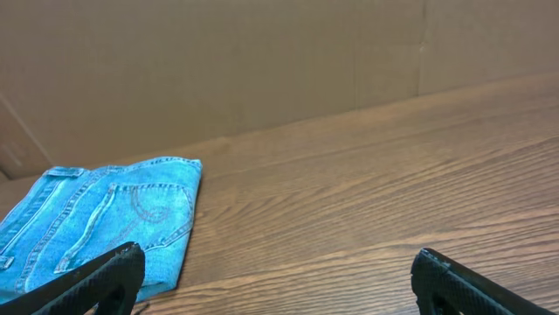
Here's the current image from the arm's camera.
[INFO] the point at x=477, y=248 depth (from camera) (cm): 27.8
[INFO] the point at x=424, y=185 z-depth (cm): 37.1
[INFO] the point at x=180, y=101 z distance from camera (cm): 56.5
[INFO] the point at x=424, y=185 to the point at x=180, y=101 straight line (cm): 46.0
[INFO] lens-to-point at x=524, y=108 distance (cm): 50.3
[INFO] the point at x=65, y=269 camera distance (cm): 29.6
